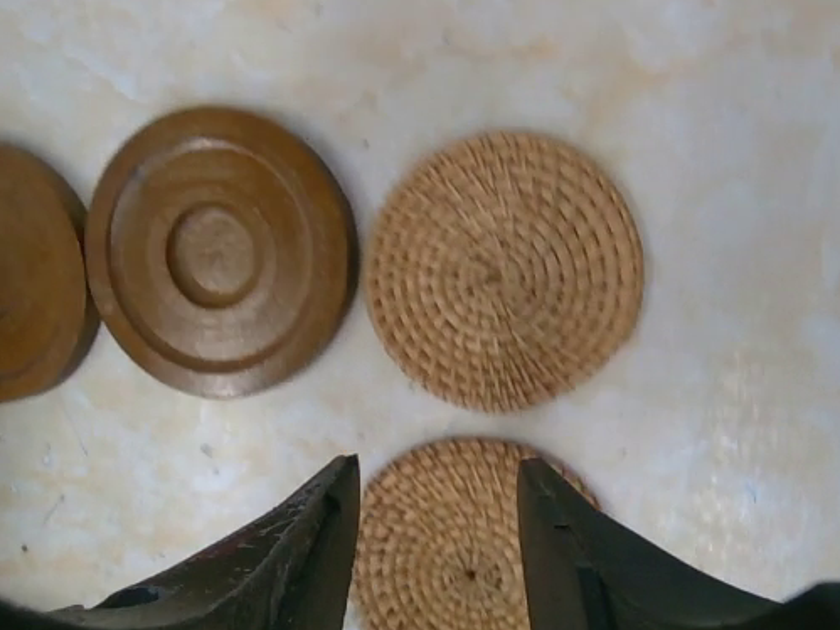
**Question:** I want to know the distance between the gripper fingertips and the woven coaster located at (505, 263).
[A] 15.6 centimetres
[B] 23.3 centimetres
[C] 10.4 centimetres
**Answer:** [C]

